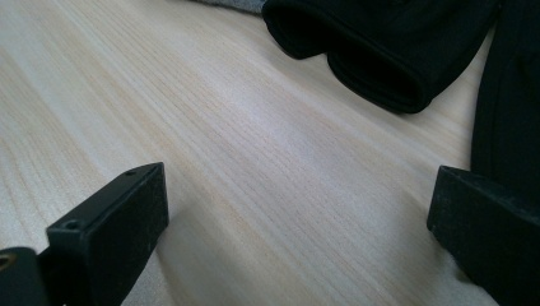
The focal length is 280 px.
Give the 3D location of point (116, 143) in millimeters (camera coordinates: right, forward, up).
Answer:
(-62, 113, 4)

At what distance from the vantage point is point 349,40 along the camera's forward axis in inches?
4.25

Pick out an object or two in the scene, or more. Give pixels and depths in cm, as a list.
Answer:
- glove cuff (376, 70): 11.9 cm

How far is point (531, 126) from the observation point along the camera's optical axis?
0.11 meters

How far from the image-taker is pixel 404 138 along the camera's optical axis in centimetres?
11.4

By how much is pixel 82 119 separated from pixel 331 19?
112 mm

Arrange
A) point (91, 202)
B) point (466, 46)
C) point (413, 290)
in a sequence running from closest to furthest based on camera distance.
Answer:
point (91, 202), point (413, 290), point (466, 46)

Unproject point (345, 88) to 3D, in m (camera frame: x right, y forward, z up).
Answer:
(0.035, 0.126, 0.029)

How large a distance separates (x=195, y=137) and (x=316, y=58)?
6.9 centimetres

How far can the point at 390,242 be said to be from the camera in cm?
9.5

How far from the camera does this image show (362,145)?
0.11 metres

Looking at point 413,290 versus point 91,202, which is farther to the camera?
point 413,290

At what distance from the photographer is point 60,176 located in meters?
0.11

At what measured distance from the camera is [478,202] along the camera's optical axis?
0.07 meters

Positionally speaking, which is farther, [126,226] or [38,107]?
[38,107]

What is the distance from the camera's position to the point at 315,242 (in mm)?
95

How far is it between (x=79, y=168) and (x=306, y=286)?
0.313ft

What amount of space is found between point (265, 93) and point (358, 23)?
0.05 meters
